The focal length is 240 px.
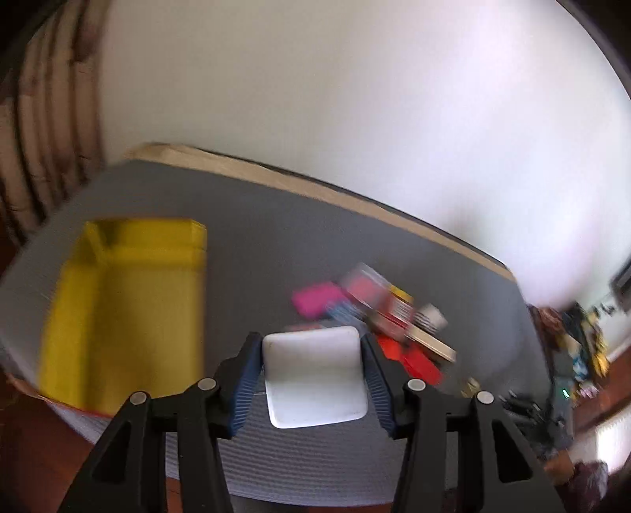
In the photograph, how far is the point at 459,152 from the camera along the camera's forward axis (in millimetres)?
419

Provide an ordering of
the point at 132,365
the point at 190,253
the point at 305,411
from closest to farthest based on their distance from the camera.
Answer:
the point at 305,411, the point at 132,365, the point at 190,253

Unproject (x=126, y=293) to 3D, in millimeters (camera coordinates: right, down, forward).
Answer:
(-245, 30, 252)

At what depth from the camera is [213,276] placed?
0.319 meters

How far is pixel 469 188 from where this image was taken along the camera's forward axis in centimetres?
46.8

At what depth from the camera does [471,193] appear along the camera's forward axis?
0.477 m

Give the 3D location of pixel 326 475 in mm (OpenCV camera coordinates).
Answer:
(16, 219, 191)

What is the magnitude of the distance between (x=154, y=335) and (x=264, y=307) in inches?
5.86

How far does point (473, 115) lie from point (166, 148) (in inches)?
29.22

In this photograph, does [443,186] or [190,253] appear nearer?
[190,253]

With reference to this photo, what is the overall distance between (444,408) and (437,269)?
501mm

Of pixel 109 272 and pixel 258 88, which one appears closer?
pixel 109 272

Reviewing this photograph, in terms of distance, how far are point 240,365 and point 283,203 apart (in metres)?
0.422

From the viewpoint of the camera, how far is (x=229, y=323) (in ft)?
0.926

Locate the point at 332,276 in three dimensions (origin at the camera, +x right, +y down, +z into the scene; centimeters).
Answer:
(3.3, 1.0, 38.9)

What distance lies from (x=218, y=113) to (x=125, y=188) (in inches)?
10.53

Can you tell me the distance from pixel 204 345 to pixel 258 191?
0.336 m

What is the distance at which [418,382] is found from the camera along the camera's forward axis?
0.076 metres

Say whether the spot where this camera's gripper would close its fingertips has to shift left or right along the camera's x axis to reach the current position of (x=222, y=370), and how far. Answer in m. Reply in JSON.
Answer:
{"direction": "left", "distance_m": 0.034}

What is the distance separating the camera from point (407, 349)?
0.302 m

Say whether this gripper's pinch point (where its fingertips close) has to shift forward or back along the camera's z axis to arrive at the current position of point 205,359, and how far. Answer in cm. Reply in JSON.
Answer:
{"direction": "forward", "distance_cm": 11.3}

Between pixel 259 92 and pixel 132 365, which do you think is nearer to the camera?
pixel 132 365

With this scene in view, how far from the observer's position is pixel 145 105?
409 mm

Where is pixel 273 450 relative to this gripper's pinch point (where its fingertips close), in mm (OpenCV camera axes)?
(-39, 152, 68)

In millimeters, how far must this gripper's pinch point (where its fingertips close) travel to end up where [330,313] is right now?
172

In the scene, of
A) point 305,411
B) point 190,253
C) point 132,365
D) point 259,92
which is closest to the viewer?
point 305,411

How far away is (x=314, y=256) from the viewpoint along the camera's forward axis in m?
0.409
